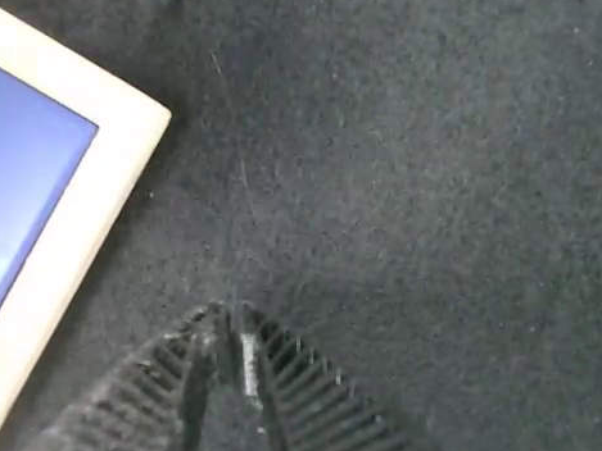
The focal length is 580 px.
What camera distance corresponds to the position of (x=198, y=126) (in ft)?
0.433

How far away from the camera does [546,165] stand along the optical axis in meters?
0.141

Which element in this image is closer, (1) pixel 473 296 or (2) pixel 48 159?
(2) pixel 48 159

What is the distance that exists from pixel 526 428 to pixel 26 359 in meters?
0.120

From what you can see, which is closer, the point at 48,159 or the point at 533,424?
the point at 48,159

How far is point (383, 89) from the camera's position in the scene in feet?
0.445

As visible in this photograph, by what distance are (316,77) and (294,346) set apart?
6.1 cm

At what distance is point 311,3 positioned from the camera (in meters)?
0.133

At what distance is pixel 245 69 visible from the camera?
5.20 inches

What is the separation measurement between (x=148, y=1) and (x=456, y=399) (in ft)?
0.384

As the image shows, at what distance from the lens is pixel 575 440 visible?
0.147 metres

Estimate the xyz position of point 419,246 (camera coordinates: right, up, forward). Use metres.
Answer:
(0.028, -0.005, 0.139)

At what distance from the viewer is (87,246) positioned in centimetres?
12.7

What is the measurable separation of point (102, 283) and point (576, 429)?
0.397 ft

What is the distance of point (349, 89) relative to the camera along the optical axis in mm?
135

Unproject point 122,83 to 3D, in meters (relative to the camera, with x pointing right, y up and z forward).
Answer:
(-0.038, 0.031, 0.125)

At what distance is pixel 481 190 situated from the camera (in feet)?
0.459

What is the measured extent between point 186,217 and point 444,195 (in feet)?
0.199

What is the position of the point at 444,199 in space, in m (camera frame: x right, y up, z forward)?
(0.034, 0.006, 0.139)

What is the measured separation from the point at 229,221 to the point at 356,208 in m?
0.030
